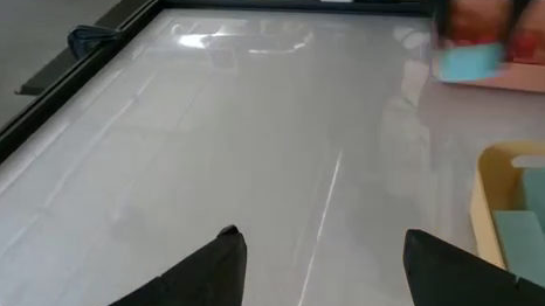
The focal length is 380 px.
> Does reaching the blue block seen at x=544, y=187 mean moving the hand left or right?
right
> The blue block seen at x=544, y=187 — depth in inches?
approximately 10.7in
